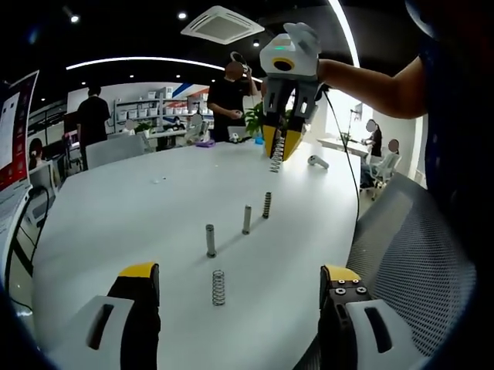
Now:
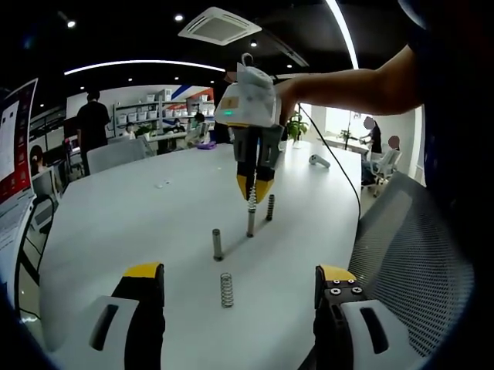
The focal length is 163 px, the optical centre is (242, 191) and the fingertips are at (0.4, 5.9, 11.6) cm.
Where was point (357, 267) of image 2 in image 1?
[355, 268]
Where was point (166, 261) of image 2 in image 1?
[159, 258]
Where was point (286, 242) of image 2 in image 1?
[284, 240]
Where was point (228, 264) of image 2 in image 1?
[222, 261]
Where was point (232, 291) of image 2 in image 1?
[224, 289]
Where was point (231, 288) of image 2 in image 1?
[224, 286]
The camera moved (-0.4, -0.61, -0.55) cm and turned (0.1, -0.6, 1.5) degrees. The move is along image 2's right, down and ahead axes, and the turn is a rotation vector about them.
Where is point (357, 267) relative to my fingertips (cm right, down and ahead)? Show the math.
Match in image 1: (355, 268)
Lens distortion: too large to triangulate
Depth by eye: about 22.7 cm
Right of the camera: about 21.7 cm
Down from the camera: about 14.2 cm
From the fingertips = (right, down, depth) - fingertips = (21.7, 14.2, 22.7) - (0.4, 5.9, 11.6) = (21.3, 8.3, 11.1) cm
Is that point where the fingertips would close? no
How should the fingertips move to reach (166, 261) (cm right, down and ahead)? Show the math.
Match in image 1: (159, 258)
Lens distortion: too large to triangulate
Depth by eye: about 23.9 cm
Right of the camera: about -13.1 cm
Down from the camera: about 11.9 cm
From the fingertips = (right, down, depth) - fingertips = (-13.1, 11.9, 23.9) - (0.4, 5.9, 11.6) = (-13.5, 6.0, 12.3) cm
Is that point where the fingertips would close? no
